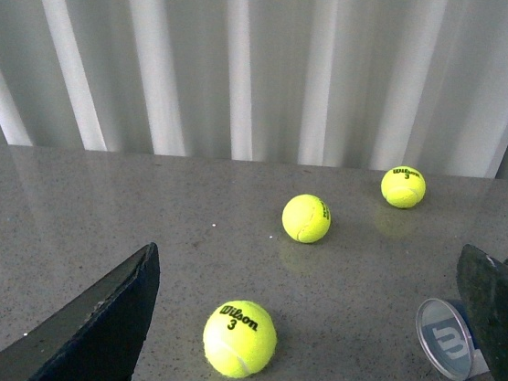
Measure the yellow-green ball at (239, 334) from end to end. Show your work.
Physical size ≈ 6.5 cm
Edge pixels: (239, 301), (239, 377)
Size in pixels = 377 − 301 = 76 px
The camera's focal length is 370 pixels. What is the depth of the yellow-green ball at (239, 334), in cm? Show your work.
Depth = focal length × physical size / size in pixels = 370 × 6.5 / 76 = 31.6 cm
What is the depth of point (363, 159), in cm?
72.4
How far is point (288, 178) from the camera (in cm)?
66.9
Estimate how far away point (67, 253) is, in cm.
47.2
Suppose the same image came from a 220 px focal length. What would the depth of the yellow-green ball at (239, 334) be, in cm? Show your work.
Depth = focal length × physical size / size in pixels = 220 × 6.5 / 76 = 18.8 cm
